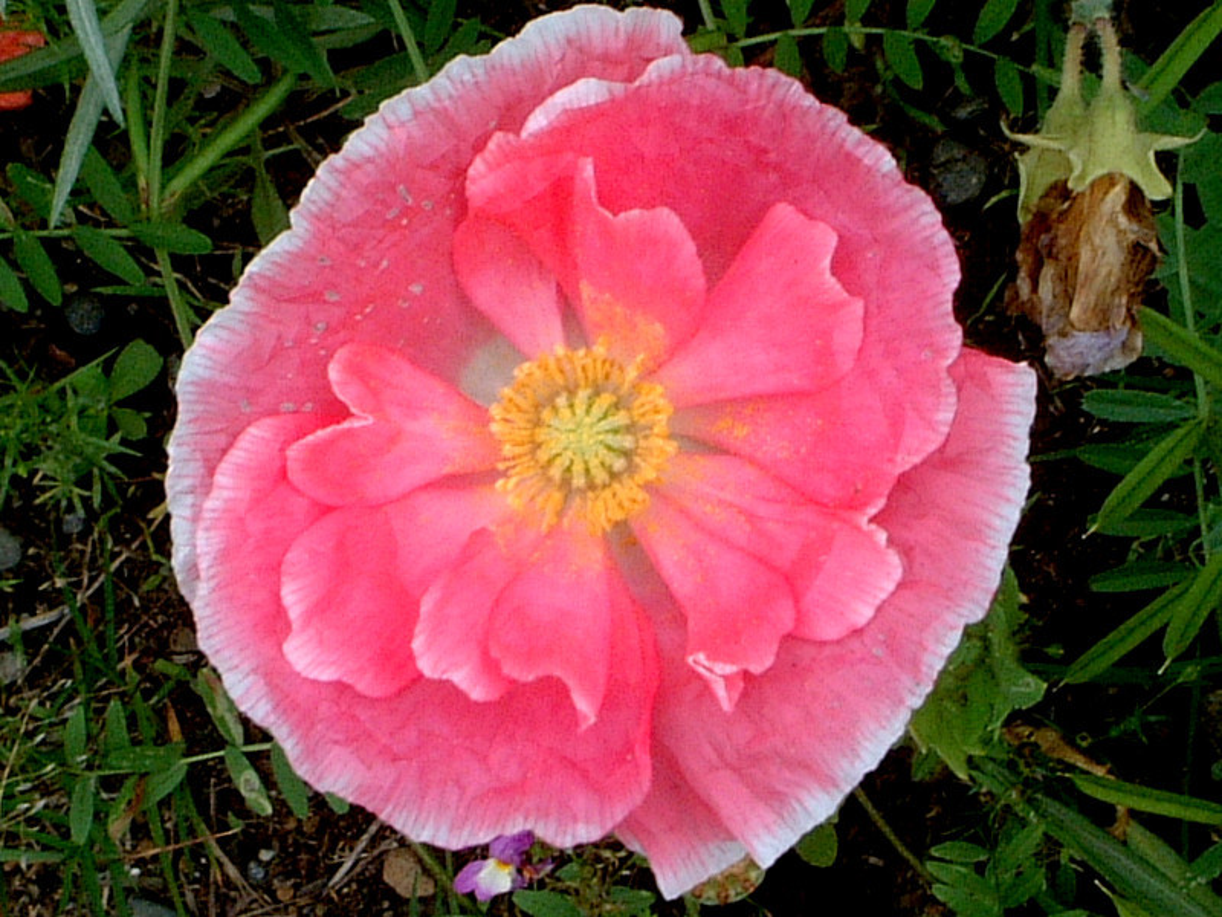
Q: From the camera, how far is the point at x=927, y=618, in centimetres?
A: 21.5
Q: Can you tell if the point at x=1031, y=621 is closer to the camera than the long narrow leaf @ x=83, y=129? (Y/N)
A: N
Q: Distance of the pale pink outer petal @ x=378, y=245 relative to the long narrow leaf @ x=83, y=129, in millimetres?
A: 37
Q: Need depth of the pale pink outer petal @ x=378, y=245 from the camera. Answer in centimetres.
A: 21.8
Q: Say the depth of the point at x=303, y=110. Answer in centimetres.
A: 29.2
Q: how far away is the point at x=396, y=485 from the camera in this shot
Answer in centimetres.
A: 22.8
